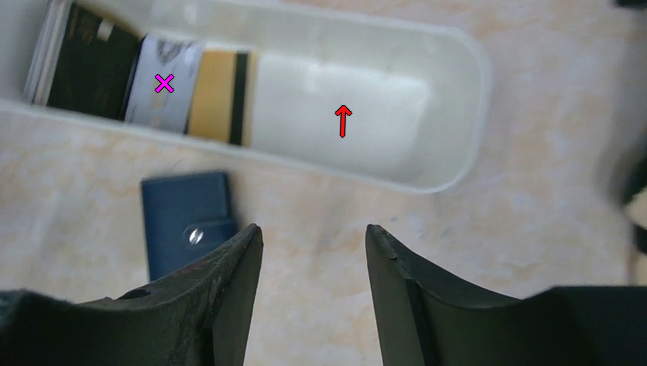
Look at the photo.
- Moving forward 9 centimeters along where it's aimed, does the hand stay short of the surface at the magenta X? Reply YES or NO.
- YES
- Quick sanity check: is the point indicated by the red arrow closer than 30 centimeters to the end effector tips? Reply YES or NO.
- YES
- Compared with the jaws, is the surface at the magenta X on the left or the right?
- left
